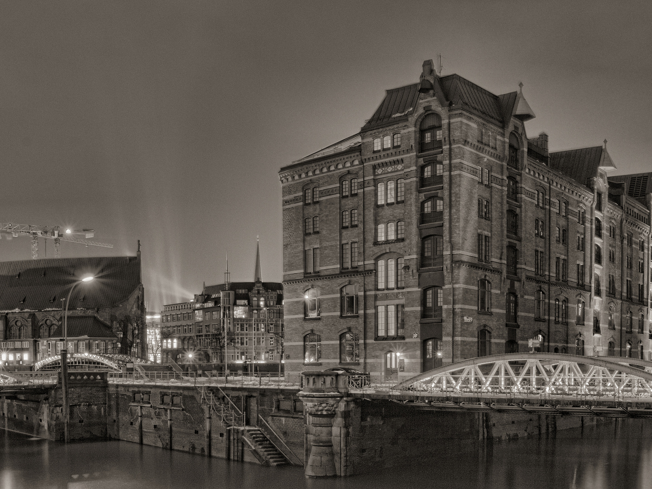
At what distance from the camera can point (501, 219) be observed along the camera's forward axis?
62.0m

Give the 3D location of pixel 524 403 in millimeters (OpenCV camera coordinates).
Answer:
(8970, 7184, 39271)

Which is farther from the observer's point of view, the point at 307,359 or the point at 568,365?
the point at 307,359

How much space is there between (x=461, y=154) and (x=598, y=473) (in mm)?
21330

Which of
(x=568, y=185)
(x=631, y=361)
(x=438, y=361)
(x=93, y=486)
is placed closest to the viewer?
(x=631, y=361)

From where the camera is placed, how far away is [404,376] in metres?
57.8

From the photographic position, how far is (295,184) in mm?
66088

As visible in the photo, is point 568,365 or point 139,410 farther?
point 139,410

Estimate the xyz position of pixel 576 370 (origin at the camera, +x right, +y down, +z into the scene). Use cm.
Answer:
(1173, 591, 4087)

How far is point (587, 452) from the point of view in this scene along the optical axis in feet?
194

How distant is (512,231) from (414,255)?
10459mm

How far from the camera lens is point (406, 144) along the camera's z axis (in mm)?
58785

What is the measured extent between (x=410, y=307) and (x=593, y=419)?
89.2ft

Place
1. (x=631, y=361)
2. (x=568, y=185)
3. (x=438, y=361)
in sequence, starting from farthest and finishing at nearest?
(x=568, y=185) → (x=438, y=361) → (x=631, y=361)

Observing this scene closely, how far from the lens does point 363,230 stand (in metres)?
61.4

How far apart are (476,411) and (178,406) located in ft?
75.5

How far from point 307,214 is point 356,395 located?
23.5m

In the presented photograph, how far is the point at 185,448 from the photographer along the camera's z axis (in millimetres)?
56908

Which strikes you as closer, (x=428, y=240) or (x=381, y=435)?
(x=381, y=435)

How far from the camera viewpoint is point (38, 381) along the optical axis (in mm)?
66031

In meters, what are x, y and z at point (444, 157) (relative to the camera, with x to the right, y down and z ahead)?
(7.77, -5.68, 56.77)

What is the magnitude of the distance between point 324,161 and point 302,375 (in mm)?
22339

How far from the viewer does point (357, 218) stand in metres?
62.1
